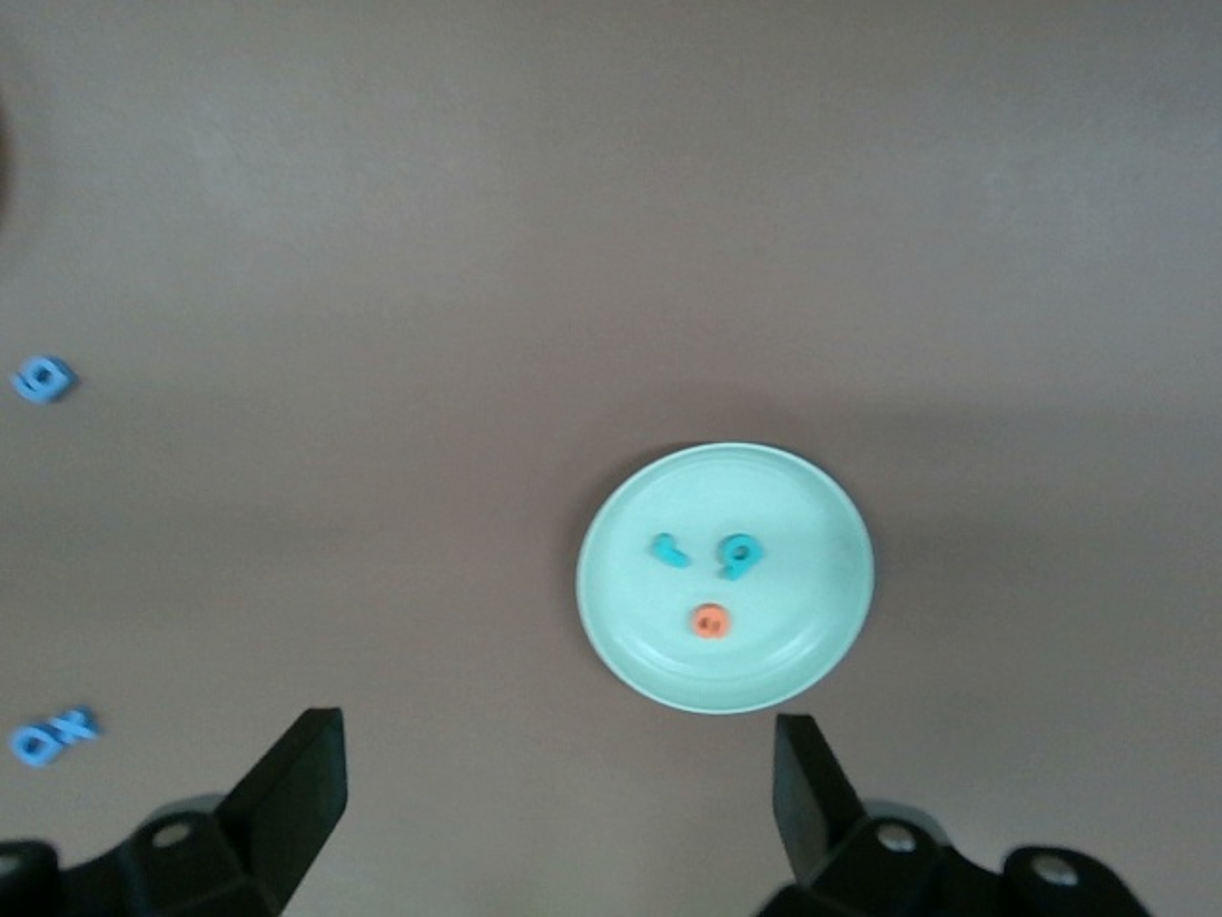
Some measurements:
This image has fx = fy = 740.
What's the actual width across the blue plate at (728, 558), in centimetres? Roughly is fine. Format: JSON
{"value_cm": 20}

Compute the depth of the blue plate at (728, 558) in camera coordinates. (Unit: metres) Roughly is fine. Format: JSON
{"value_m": 0.51}

